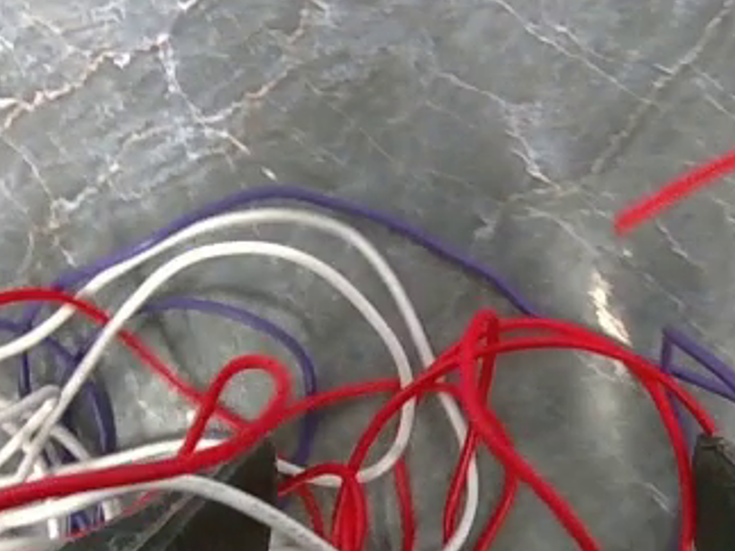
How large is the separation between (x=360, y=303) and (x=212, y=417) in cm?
3.3

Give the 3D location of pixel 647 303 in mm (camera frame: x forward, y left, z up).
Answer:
(148, -48, -5)

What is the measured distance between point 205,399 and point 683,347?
0.084 meters

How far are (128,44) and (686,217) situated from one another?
98 millimetres

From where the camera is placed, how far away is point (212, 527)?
120 millimetres

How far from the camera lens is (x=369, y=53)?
15.3 centimetres

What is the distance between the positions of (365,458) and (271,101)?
6.3 centimetres

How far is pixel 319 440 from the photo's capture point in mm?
157

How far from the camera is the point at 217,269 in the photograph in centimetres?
15.8

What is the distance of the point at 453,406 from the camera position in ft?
0.503

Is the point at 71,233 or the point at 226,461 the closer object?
the point at 226,461

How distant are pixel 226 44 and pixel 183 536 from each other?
84 millimetres

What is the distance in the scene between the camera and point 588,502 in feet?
0.495

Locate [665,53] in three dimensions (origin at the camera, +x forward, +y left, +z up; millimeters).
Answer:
(146, -49, 37)

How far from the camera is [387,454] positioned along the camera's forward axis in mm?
156

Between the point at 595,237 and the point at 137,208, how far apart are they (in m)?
0.078

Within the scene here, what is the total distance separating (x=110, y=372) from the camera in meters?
0.162

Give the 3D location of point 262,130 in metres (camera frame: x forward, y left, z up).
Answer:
(0.156, 0.017, 0.024)

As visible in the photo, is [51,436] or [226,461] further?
[51,436]

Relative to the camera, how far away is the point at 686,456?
0.148 metres
